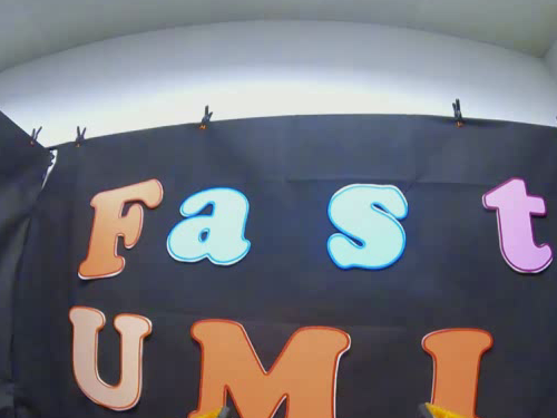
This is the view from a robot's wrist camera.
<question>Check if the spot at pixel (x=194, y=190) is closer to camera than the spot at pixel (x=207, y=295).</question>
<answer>No.</answer>
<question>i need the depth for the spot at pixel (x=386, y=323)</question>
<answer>70.2 centimetres.</answer>
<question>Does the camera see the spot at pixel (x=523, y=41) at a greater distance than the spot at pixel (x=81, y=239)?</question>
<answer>Yes.</answer>
